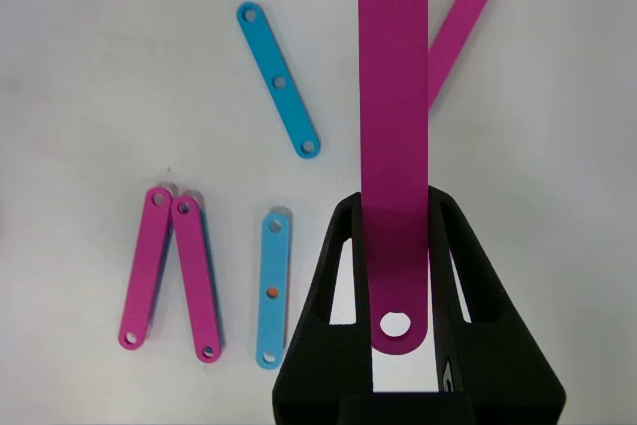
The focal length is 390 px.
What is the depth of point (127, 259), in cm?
30.4
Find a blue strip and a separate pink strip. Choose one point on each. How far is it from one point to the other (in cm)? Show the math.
Blue strip: pixel (276, 228), depth ≈ 28.9 cm
Separate pink strip: pixel (157, 207), depth ≈ 28.7 cm
Difference across the image ≈ 9.0 cm
Depth difference = 28.9 − 28.7 = 0.2 cm
Distance = √(difference across the image² + depth difference²) = √(9.0² + 0.2²) = 9.0 cm
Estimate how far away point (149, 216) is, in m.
0.288
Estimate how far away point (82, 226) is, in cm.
30.3
